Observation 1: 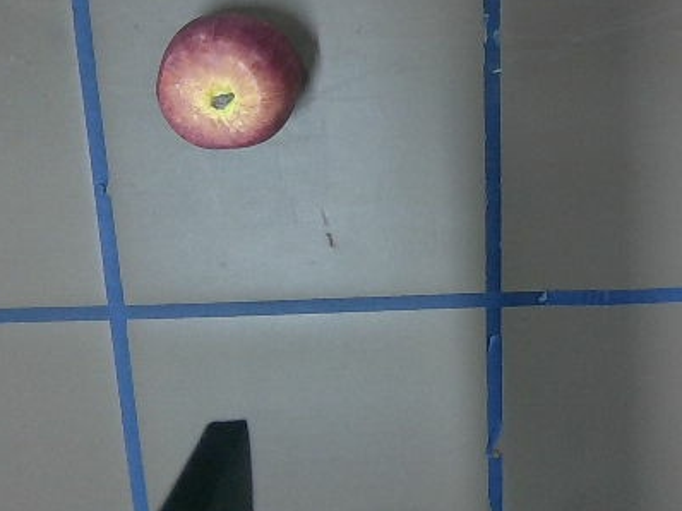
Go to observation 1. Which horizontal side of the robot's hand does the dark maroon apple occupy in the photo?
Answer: Left
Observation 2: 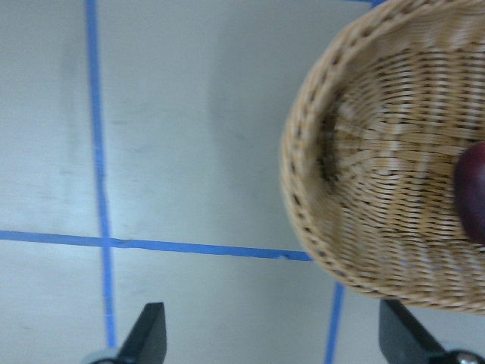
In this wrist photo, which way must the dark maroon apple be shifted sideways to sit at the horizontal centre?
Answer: Left
